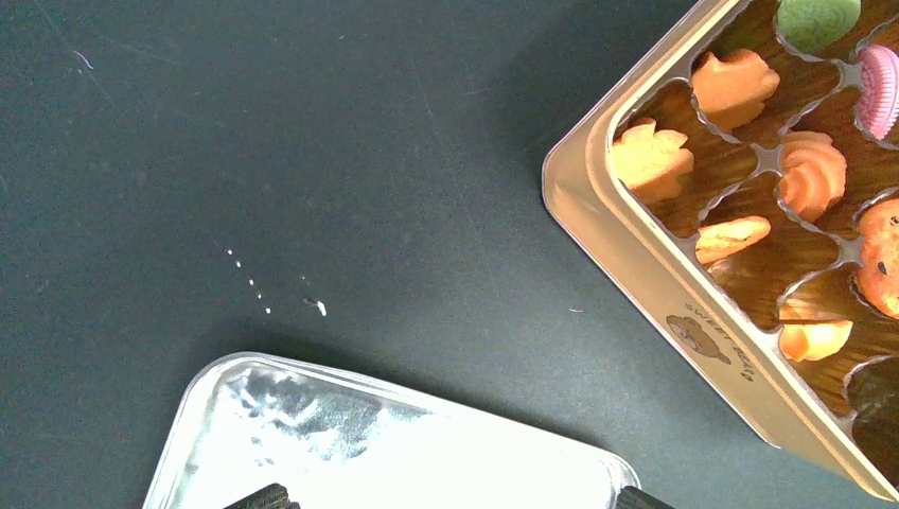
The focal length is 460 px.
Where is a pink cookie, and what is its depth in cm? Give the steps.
Position in the image: (878, 103)
Edge pixels: (878, 45), (878, 138)
Span in the image = 138 − 45 = 93 px
Physical span ≈ 3.4 cm
Distance = focal length × physical span / span in the image = 460 × 3.4 / 93 = 16.8 cm
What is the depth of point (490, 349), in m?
0.19
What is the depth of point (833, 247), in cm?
15.4
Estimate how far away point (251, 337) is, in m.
0.18
